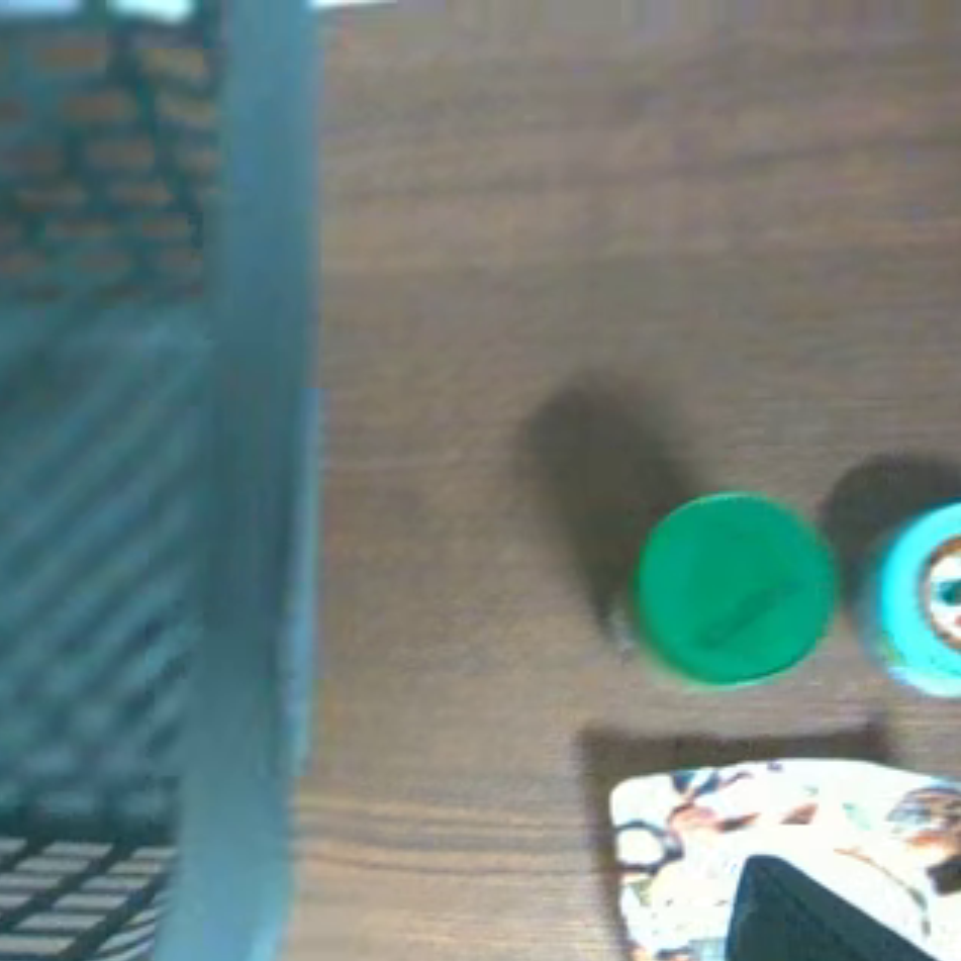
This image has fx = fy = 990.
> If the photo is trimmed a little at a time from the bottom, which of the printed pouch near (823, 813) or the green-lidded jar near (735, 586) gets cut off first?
the printed pouch
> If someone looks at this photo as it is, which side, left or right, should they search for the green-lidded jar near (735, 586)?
right
